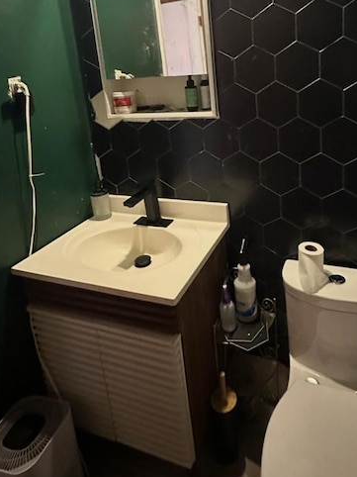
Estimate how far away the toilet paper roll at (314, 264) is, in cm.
127.8
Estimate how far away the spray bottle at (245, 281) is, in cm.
143.5
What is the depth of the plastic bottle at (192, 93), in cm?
145.1
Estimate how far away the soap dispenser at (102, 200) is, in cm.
164.9
